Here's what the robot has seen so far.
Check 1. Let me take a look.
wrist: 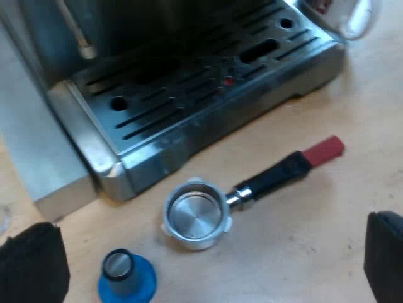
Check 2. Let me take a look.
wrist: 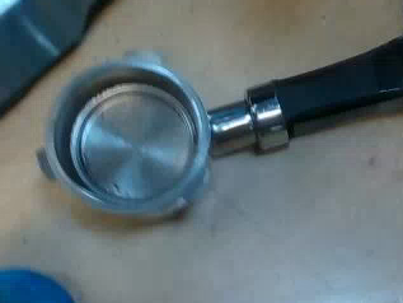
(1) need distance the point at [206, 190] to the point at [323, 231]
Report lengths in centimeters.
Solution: 5.2 cm
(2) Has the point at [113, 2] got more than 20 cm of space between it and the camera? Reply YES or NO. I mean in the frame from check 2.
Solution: YES
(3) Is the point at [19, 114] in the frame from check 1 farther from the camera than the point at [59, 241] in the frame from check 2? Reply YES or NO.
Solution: YES
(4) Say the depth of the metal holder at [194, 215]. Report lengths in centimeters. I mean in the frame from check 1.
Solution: 36.5 cm
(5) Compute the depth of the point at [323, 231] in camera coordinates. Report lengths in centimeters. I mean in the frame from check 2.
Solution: 31.4 cm
